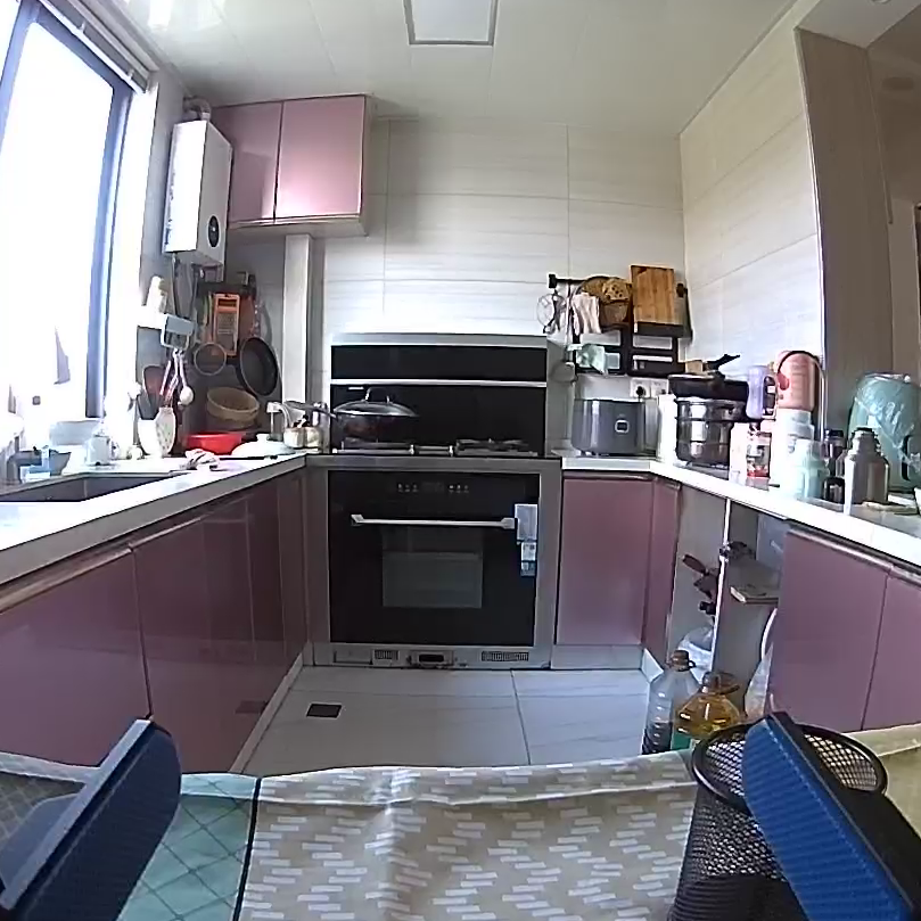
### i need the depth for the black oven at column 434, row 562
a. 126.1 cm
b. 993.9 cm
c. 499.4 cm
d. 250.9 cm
d

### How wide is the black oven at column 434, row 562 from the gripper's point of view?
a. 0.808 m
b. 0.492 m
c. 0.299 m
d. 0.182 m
a

